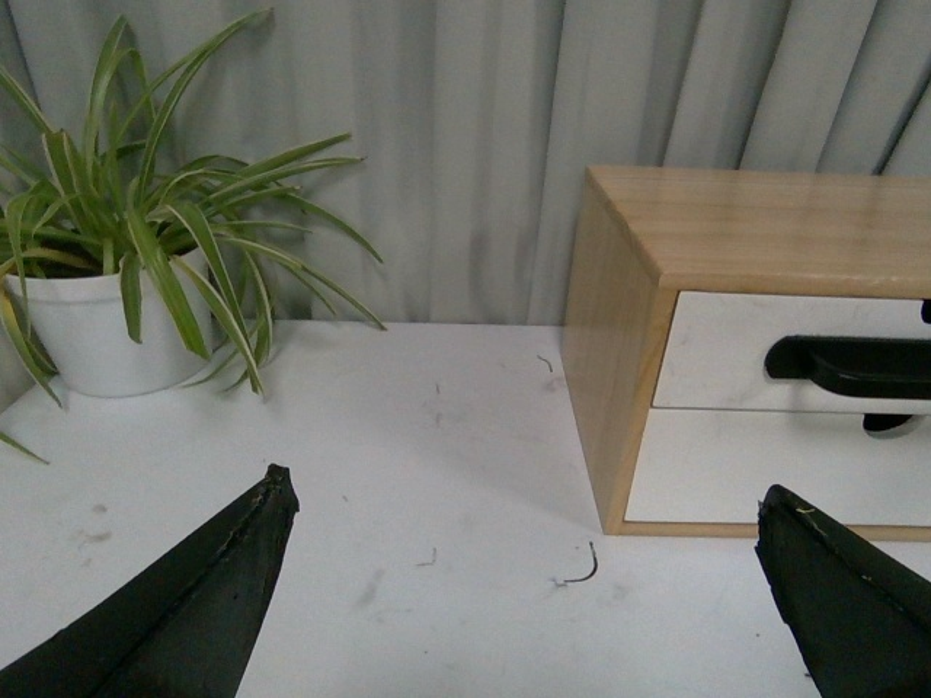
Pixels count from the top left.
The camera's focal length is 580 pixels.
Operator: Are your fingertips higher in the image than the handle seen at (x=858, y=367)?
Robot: No.
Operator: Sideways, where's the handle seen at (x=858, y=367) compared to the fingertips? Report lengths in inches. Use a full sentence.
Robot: The side-to-side move that centers the gripper on the handle seen at (x=858, y=367) is 8.4 inches to the right.
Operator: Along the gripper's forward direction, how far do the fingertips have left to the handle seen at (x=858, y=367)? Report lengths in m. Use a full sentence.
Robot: The approach-axis offset between the TCP and the handle seen at (x=858, y=367) is 0.200 meters.
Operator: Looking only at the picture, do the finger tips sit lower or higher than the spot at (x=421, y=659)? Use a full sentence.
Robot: The finger tips are higher in the picture.
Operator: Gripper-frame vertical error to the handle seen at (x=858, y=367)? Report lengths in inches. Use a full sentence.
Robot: For the arm to point straight at the handle seen at (x=858, y=367), its up/down shift in the gripper's own frame is 3.8 inches down.
